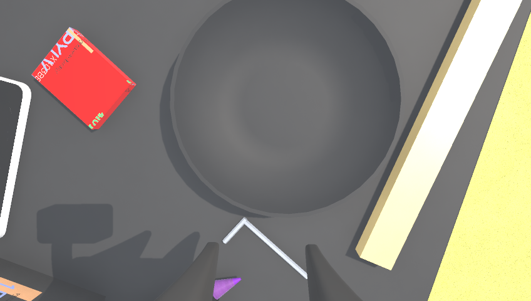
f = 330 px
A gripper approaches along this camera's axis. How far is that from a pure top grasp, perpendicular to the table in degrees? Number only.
7
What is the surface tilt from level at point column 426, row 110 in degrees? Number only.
89
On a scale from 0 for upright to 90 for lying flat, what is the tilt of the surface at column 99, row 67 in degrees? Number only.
90
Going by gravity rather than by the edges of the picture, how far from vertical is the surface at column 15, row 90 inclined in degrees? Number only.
90
